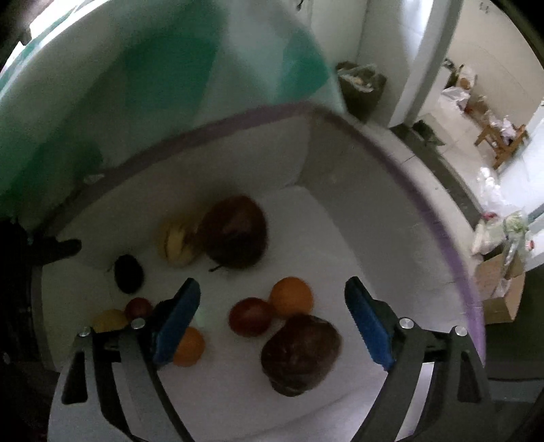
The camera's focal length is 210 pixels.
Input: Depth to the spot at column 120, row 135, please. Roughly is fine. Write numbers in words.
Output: Ten centimetres.
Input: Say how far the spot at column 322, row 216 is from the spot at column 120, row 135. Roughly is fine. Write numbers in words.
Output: Twenty-one centimetres.
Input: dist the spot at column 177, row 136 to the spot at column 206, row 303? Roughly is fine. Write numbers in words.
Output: Sixteen centimetres.
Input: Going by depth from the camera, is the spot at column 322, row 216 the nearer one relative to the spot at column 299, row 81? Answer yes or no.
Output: No.
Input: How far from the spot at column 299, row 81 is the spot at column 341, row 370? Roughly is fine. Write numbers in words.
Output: Twenty-six centimetres.
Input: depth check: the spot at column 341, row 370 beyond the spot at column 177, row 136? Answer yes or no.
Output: Yes.
